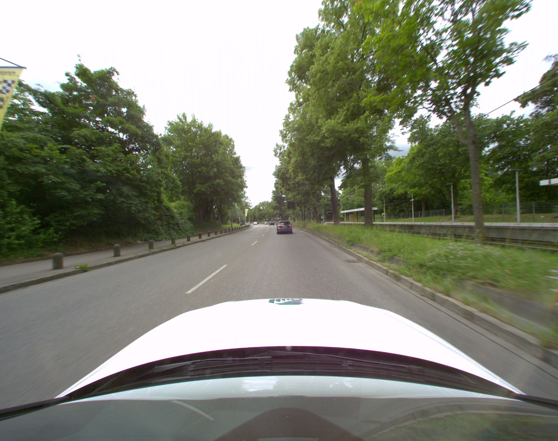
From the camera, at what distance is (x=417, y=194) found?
108ft

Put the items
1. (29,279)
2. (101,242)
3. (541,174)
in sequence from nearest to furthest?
(29,279) < (101,242) < (541,174)

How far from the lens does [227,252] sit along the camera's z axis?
420 inches

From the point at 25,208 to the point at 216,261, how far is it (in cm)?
923

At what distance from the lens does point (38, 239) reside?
31.3 ft

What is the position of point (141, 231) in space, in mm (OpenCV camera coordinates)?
(-11629, 969, 17230)

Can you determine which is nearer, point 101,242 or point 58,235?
point 58,235

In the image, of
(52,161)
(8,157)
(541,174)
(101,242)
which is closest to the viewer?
(8,157)

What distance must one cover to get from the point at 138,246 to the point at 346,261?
13936 mm

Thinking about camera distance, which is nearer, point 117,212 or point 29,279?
point 29,279

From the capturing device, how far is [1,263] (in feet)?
26.7

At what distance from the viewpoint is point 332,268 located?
21.8 ft

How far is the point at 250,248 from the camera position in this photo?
11.9 metres

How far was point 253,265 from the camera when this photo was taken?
24.0 feet

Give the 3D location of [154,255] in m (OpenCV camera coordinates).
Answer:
(-6.90, 1.90, 11.21)

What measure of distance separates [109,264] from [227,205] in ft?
140

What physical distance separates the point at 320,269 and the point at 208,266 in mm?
3845

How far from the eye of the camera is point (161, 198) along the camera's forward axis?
719 inches

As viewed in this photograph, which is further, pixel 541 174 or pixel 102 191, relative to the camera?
pixel 541 174

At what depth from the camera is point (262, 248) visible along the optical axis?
11677 mm

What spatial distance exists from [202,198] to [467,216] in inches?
1347

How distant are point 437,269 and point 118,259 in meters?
11.6

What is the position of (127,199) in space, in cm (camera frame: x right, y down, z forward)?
(-942, -116, 1268)
